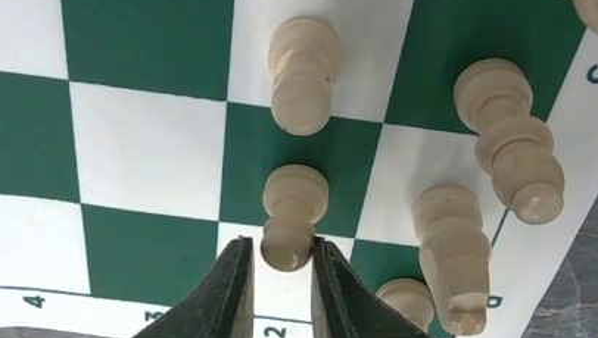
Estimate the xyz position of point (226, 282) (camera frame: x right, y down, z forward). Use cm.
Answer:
(-1.3, 2.0, 11.2)

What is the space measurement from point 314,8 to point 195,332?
0.075 metres

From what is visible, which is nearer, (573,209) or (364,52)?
(364,52)

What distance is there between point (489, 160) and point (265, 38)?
2.12 inches

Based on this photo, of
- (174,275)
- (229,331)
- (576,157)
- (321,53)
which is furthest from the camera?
(174,275)

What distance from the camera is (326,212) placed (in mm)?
167

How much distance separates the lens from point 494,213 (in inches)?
6.51

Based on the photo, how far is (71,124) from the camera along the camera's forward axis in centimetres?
15.3

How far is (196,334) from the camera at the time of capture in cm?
8.9

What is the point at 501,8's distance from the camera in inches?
5.23

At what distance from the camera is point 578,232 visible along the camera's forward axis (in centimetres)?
17.0

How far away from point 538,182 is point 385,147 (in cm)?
4.8

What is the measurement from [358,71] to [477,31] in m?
0.027

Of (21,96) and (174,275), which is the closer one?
(21,96)

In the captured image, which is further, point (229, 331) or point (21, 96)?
point (21, 96)

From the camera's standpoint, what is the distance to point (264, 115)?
150 millimetres

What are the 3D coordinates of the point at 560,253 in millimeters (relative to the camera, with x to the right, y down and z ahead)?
(71, 23, 173)

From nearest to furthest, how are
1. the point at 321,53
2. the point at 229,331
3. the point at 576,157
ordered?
the point at 229,331 < the point at 321,53 < the point at 576,157

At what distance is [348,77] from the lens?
14.3cm

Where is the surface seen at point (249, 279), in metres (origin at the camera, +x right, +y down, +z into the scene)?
(-0.010, 0.022, 0.124)

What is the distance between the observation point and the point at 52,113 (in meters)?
0.152

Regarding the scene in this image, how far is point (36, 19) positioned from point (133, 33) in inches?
0.83
